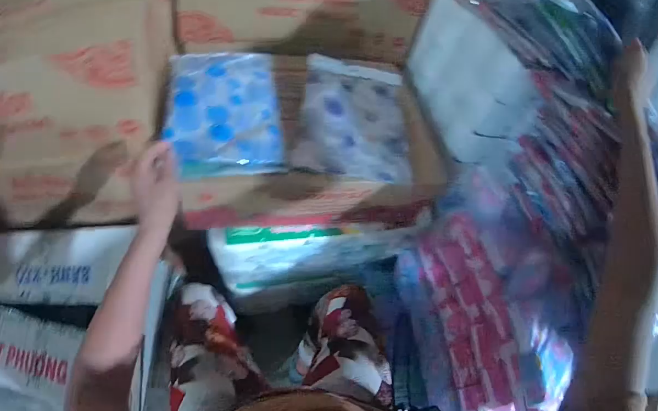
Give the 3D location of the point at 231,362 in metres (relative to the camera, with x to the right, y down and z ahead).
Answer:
(-0.159, 0.269, 0.514)

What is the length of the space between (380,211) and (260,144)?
0.280 m

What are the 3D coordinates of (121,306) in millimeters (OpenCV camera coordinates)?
(-226, 115, 311)

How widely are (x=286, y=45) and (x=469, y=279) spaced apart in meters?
0.632

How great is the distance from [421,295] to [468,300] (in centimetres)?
12.7

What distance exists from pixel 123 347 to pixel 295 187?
360 millimetres

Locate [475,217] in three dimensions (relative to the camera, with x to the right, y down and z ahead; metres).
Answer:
(0.268, 0.021, 0.573)

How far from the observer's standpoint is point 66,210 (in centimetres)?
55.9

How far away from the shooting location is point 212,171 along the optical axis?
1.642ft

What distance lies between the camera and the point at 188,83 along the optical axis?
21.69 inches

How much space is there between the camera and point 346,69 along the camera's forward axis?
0.728 metres

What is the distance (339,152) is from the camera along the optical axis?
1.878 ft

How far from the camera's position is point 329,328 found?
654 mm

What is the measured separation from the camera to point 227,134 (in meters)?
0.533

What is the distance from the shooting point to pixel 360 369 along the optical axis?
0.552 meters

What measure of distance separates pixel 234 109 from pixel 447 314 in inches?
21.74

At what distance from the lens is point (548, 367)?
0.382m
